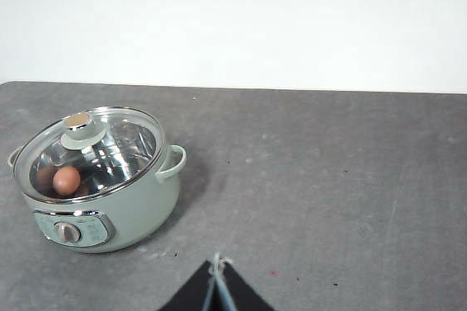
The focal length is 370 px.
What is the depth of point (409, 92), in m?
0.825
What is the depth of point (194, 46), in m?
0.891
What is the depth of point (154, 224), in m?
0.598
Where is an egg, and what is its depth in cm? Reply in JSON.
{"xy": [65, 180], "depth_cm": 62.8}
